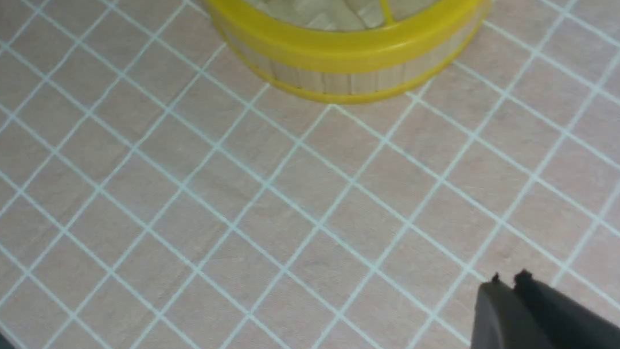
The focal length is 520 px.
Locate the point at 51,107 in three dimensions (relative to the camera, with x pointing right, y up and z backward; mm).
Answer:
(-204, 53, -415)

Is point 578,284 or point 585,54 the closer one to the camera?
point 578,284

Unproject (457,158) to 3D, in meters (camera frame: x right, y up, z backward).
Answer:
(0.105, 0.011, -0.374)

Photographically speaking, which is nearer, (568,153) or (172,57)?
(568,153)

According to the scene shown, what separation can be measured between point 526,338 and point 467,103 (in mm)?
317

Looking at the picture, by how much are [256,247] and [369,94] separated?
0.448 feet

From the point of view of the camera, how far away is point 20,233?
0.390 m

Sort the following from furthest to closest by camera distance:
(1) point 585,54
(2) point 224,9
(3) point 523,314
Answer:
(1) point 585,54 → (2) point 224,9 → (3) point 523,314

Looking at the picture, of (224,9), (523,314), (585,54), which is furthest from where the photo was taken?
(585,54)

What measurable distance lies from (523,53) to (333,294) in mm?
225

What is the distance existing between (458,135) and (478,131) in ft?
0.046

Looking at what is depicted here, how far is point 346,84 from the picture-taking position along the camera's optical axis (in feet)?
1.173

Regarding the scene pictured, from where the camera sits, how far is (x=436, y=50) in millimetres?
351

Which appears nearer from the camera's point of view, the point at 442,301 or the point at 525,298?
the point at 525,298

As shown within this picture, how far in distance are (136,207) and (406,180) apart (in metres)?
0.200

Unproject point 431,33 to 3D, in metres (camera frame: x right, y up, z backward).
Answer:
(0.074, 0.086, -0.323)

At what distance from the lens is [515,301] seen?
3.86 inches

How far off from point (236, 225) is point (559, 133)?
0.784 feet

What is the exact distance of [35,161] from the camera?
404 millimetres

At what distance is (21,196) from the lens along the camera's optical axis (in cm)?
39.7

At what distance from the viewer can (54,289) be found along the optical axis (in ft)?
1.234

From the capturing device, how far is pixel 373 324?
1.148 feet

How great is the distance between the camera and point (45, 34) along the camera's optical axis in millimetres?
432
